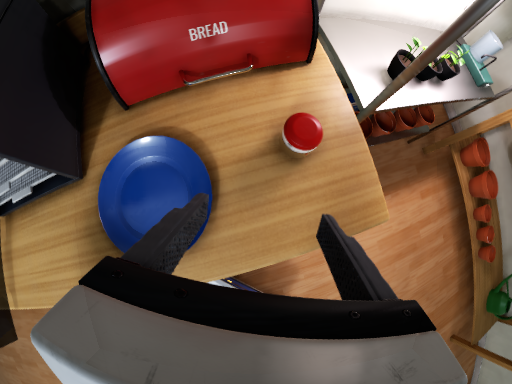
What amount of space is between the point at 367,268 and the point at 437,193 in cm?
180.8

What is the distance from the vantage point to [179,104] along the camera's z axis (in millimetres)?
385

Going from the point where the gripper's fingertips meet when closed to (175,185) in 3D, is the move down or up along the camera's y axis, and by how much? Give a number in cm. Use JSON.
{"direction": "up", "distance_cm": 3.3}

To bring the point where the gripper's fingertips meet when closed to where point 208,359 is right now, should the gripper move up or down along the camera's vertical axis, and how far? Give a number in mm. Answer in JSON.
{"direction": "down", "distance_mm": 18}

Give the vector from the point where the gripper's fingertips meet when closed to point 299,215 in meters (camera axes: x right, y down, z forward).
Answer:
(0.064, 0.017, 0.167)

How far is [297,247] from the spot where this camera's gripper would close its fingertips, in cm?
18.5

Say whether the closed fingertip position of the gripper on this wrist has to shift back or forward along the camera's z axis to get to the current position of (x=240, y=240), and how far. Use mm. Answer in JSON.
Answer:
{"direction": "forward", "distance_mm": 157}

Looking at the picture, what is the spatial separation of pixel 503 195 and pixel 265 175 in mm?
2047

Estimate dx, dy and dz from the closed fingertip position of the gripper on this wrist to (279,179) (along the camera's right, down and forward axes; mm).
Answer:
(31, -43, 172)

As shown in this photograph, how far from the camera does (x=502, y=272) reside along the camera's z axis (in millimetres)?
1057

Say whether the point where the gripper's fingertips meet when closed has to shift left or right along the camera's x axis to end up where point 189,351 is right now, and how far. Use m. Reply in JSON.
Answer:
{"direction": "left", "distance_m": 0.023}

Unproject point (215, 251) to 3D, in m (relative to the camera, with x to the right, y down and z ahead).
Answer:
(-0.065, 0.096, 0.360)

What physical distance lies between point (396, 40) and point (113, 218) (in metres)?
0.959

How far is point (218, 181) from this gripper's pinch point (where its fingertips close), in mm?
184

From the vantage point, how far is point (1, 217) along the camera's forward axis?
1.086 ft

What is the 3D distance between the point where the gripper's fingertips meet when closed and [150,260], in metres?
0.125

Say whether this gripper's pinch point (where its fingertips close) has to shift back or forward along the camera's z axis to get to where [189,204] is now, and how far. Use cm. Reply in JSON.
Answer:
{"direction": "back", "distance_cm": 3.7}

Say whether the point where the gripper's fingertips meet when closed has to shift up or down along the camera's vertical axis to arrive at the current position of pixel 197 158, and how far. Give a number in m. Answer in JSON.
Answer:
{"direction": "up", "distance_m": 0.075}

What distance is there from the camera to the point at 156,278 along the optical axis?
2.77 inches

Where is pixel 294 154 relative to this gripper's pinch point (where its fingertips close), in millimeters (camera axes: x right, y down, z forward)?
(54, -82, 156)
